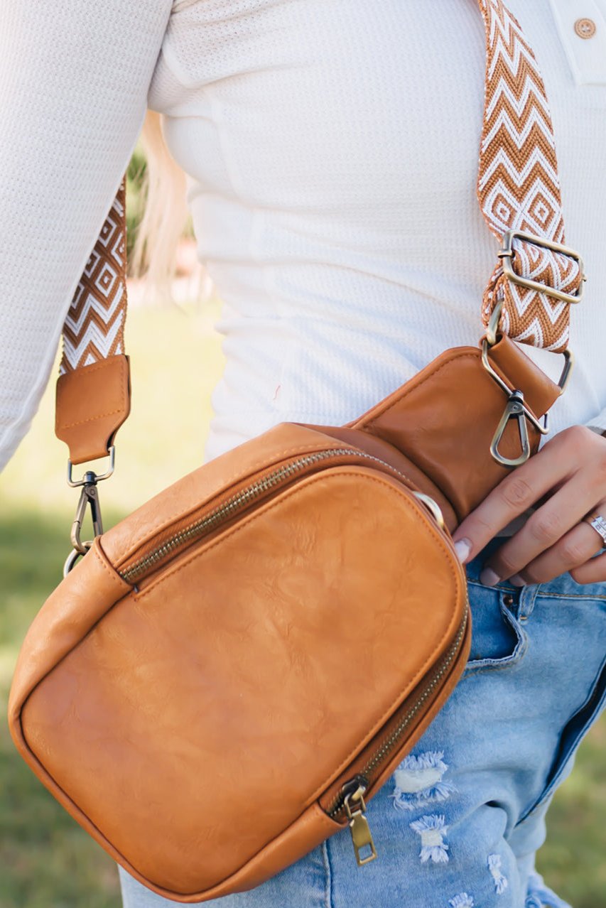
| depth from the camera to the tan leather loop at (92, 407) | 0.84 m. |
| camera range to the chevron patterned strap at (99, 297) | 0.84 m. |
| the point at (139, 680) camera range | 0.73 m. |
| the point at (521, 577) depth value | 0.81 m. |
